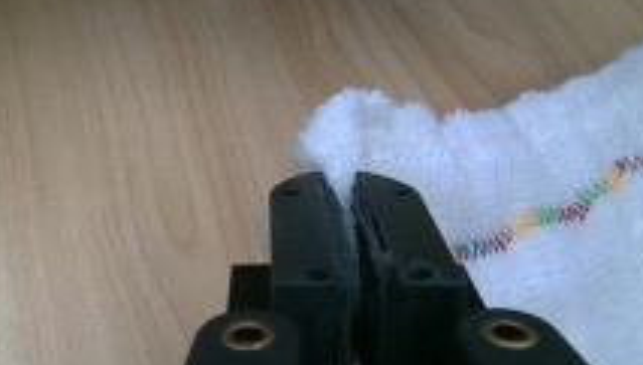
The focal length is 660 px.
Input: Seen from the camera, which is farther off, the spot at column 575, row 61 or the spot at column 89, row 194?
Output: the spot at column 575, row 61
Input: distance from camera to the spot at column 167, row 221?
Output: 172 millimeters
Input: Can you tell me which is farther away, the spot at column 86, row 294 or the spot at column 421, row 297?
Output: the spot at column 86, row 294
Input: The spot at column 233, row 67 is how far from the camera?
Output: 205 millimeters
Input: what is distance of the spot at column 596, row 300 to the camera
Output: 167 millimeters
